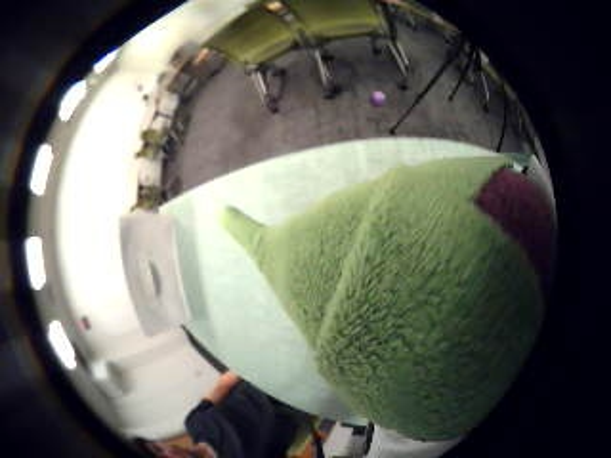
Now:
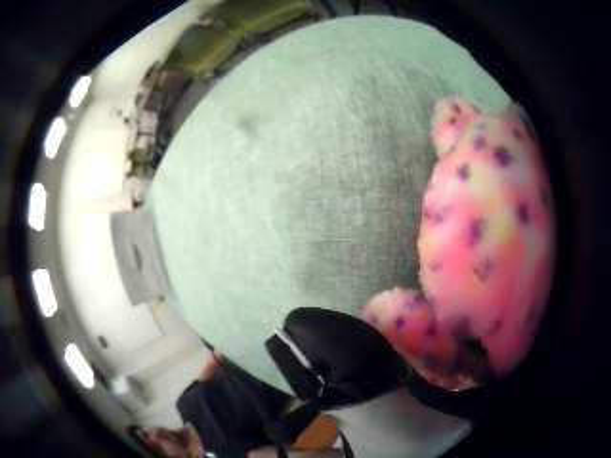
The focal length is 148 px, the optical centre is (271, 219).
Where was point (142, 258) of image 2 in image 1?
[161, 282]
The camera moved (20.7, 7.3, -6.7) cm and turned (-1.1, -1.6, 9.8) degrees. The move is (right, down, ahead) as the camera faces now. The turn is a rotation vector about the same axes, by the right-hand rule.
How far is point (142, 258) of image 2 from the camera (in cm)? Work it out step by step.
Match in image 1: (161, 282)
Lens distortion: too large to triangulate
Depth by eye ≈ 39.9 cm
